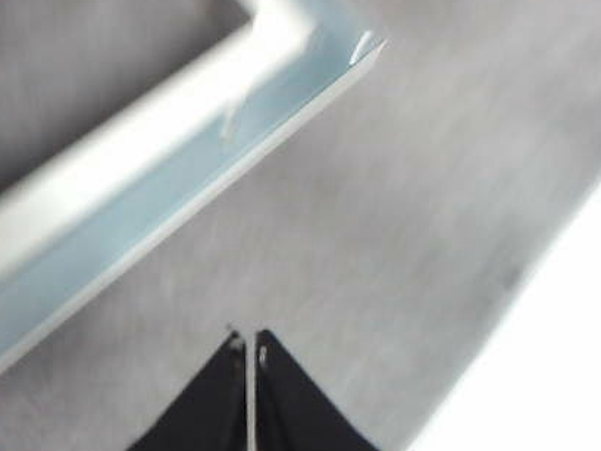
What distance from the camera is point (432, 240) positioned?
33.3 centimetres

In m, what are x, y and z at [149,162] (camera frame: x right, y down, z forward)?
(-0.055, -0.023, 0.238)

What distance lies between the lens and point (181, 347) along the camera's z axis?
0.872ft

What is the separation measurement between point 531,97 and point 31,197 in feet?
0.958

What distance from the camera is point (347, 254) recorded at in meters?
0.310

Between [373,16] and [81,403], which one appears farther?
[373,16]

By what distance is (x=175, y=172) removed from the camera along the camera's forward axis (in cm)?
24.0

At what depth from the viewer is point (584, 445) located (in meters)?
0.331

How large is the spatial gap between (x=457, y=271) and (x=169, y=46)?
17.5 centimetres

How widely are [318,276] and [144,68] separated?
4.81 inches

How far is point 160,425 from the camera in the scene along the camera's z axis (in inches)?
3.44

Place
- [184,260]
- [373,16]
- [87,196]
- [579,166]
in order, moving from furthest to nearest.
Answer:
[579,166]
[373,16]
[184,260]
[87,196]

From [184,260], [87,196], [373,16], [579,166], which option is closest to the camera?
[87,196]

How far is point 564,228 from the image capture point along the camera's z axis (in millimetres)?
373

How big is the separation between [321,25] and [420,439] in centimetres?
18.4

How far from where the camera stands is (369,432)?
288 millimetres

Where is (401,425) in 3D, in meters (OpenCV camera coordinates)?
(0.043, 0.085, 0.295)

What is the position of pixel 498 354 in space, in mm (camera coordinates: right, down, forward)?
(93, 61, 327)

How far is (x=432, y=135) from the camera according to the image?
354 millimetres

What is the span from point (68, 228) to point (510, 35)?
0.298 metres

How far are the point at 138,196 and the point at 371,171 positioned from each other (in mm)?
136

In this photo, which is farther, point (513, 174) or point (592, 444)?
point (513, 174)

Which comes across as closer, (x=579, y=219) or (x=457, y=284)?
(x=457, y=284)
